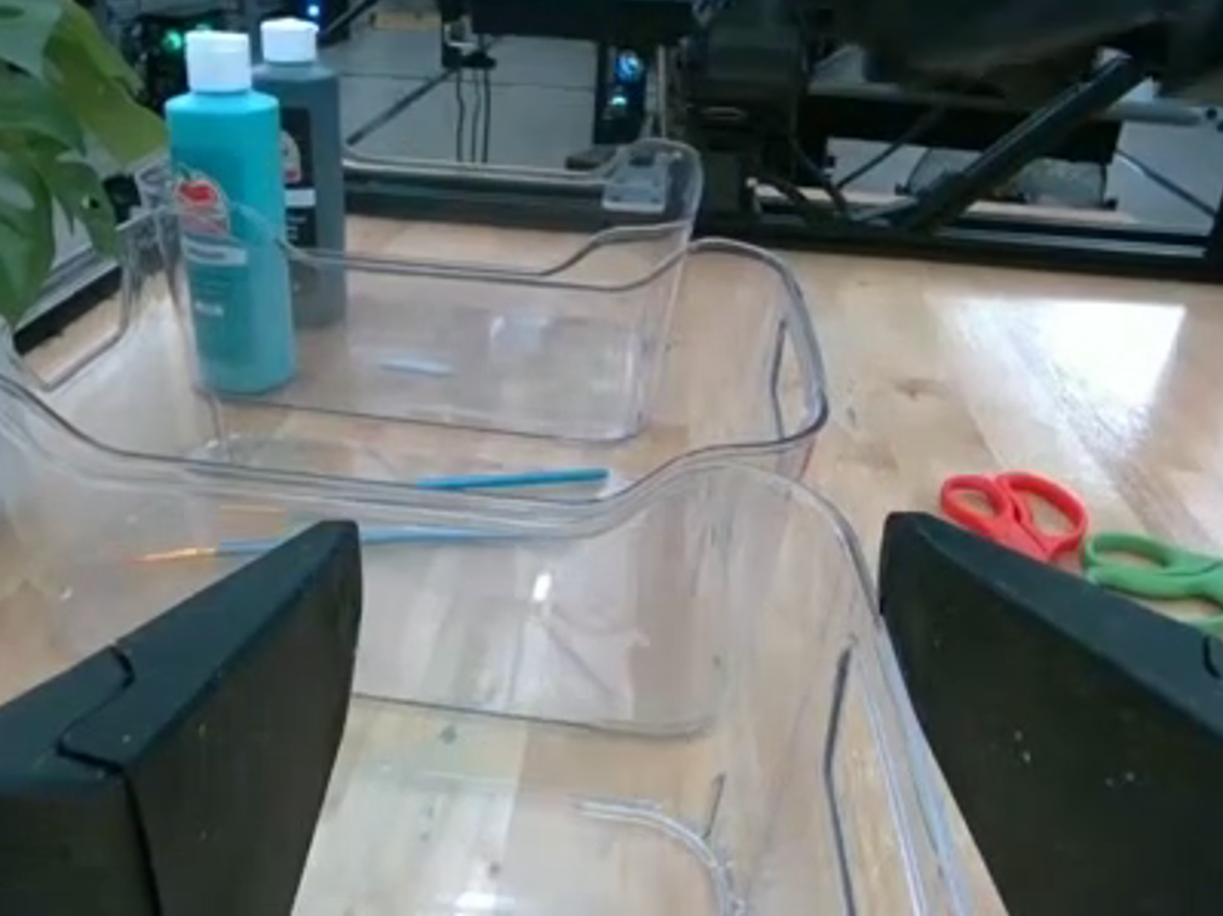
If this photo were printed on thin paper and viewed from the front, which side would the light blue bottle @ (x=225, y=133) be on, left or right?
left
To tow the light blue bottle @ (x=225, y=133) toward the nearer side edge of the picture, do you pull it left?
yes
